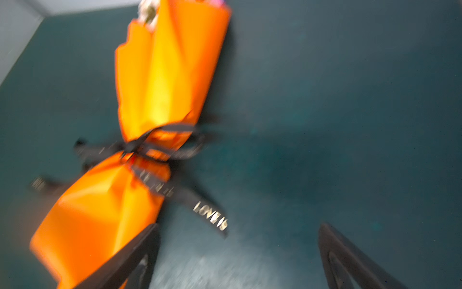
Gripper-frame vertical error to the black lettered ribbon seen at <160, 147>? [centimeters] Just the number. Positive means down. 4
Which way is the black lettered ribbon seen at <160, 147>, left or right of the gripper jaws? left
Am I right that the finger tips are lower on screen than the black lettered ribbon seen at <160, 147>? yes
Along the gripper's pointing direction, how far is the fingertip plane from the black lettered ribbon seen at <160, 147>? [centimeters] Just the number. 16
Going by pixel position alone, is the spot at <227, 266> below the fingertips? yes
